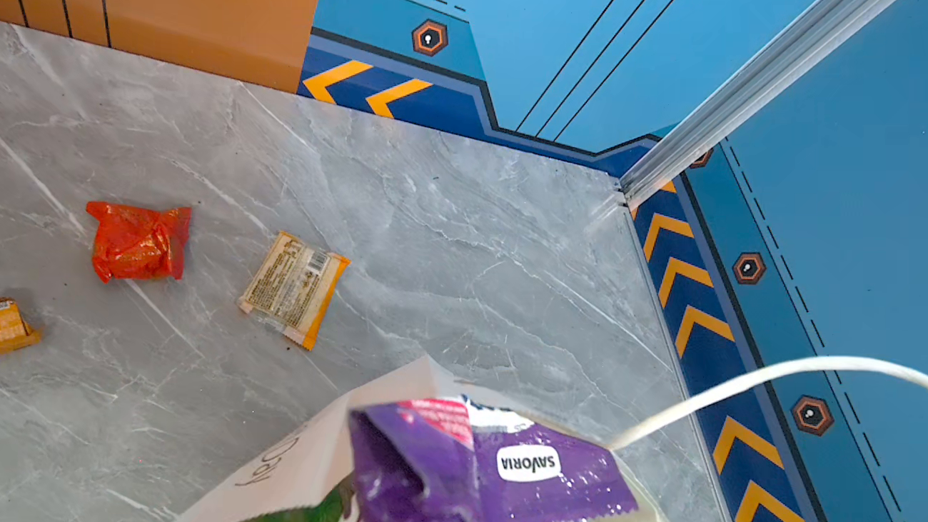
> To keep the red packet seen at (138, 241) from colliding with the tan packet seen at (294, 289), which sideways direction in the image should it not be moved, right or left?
right
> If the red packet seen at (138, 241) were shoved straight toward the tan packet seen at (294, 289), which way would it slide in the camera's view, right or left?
right
